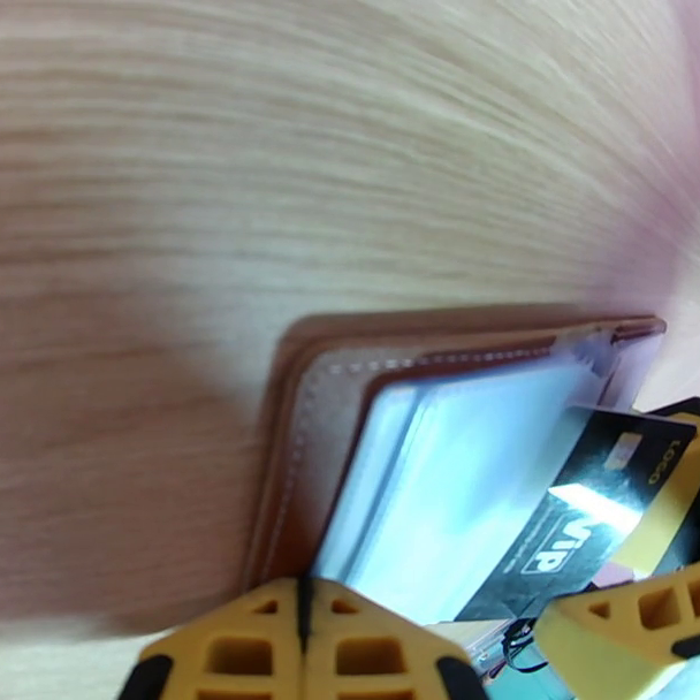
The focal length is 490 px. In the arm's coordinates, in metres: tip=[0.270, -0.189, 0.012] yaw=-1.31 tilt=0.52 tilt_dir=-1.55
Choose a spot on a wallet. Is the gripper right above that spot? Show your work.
Wallet: pixel (337, 370)
Where the gripper would land: (292, 575)
Gap right in the picture ≈ 0.006 m
Gap up in the picture ≈ 0.053 m
Picture right, in the arm's axes = (cos(yaw), sin(yaw)) = (cos(-1.31), sin(-1.31)) = (0.258, -0.966)
Picture up, in the arm's axes = (-sin(yaw), cos(yaw)) = (0.966, 0.258)
Move = gap right × picture right + gap up × picture up = 0.006 × (0.258, -0.966) + 0.053 × (0.966, 0.258) = (0.053, 0.008) m
New position = tip + move = (0.270, -0.189) + (0.053, 0.008) = (0.323, -0.181) m
Distance to move = √(0.053² + 0.008²) = 0.054 m
Lined up (within 0.02 m)? 0.054 ≥ 0.02, so no
